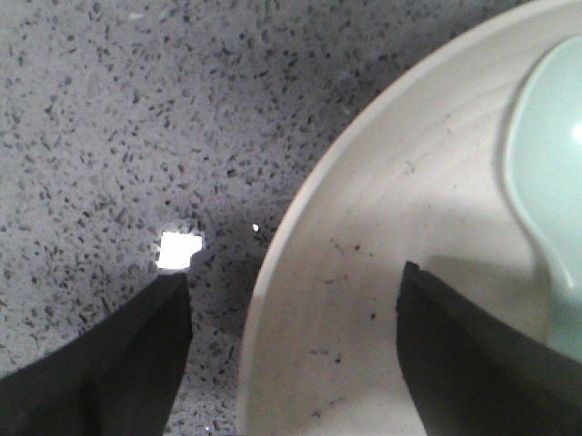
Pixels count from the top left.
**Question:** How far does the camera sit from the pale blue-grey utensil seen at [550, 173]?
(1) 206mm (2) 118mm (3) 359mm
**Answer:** 2

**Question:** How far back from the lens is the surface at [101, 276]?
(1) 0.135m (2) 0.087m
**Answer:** 1

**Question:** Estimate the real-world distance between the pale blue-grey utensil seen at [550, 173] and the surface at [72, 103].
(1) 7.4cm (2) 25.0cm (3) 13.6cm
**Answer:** 3

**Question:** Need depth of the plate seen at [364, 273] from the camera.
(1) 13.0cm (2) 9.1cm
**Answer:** 1

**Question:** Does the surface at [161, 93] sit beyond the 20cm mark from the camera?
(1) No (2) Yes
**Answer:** 1

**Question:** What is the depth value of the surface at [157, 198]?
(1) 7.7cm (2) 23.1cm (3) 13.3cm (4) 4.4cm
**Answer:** 3

